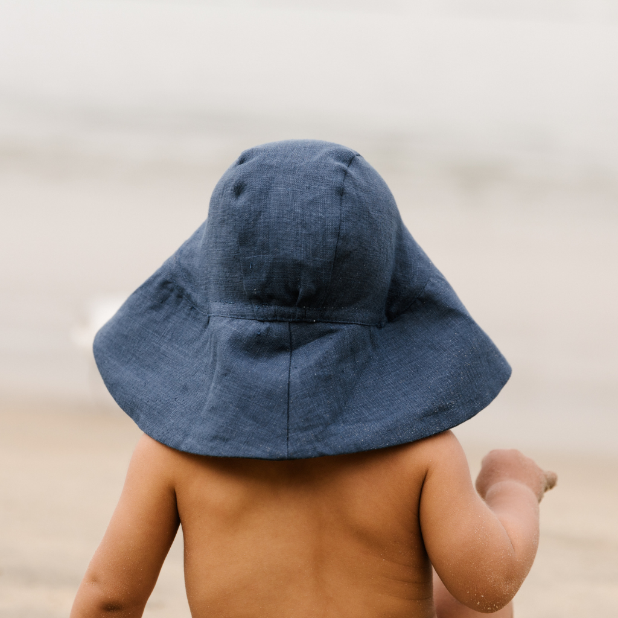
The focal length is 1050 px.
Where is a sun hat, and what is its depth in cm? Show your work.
Pixel: (298, 322)
Opposite edges: (97, 334), (468, 315)
Size in pixels = sqrt((468 - 97)**2 + (334 - 315)**2) = 371 px
Real size ~ 30.5 cm
Distance from the camera = focal length * real size / size in pixels = 1050 * 30.5 / 371 = 86.3 cm
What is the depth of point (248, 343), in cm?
85.7
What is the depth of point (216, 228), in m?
0.873
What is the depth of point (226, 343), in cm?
85.7
